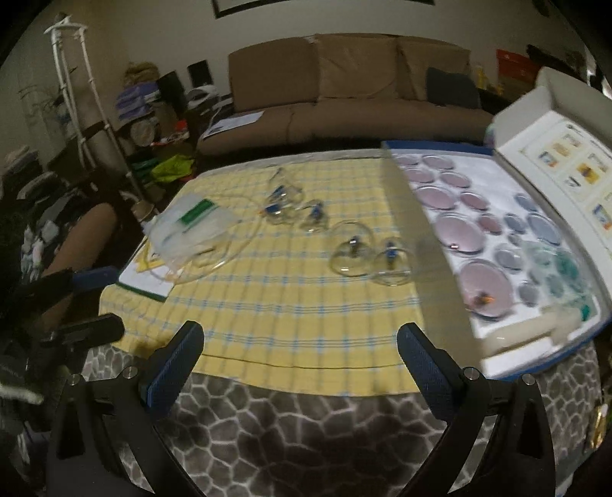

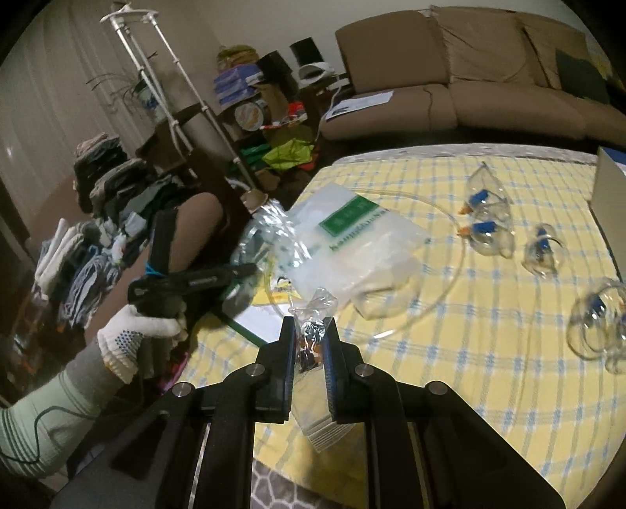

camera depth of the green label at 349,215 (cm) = 36.0
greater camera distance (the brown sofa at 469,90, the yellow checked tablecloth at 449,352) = brown sofa
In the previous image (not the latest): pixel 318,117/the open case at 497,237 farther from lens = pixel 318,117
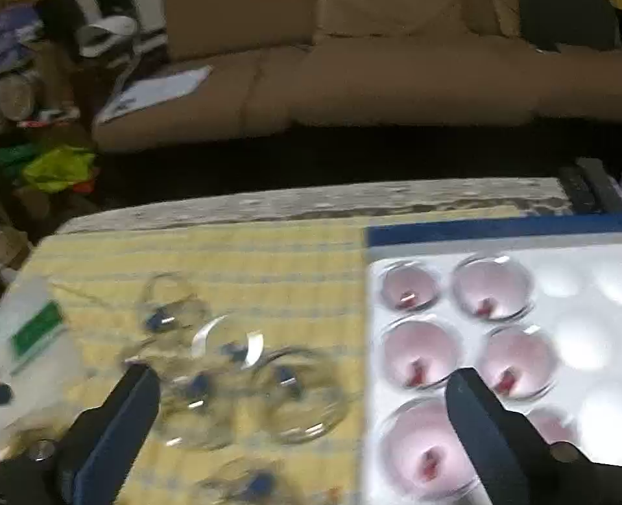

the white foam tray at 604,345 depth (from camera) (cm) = 21.9
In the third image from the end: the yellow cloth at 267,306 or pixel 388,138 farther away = pixel 388,138
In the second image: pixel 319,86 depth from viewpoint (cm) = 99.0
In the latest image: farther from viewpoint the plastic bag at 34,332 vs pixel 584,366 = plastic bag at 34,332
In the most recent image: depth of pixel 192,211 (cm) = 56.7
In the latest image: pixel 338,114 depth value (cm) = 92.2
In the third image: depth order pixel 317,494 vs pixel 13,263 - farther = pixel 13,263
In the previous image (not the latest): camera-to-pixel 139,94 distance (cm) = 79.3
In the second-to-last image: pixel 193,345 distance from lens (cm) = 30.4
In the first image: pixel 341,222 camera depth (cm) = 40.1
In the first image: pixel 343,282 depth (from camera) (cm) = 31.5
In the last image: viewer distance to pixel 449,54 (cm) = 96.7
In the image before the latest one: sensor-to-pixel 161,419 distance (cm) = 4.8
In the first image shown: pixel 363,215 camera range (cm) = 40.6
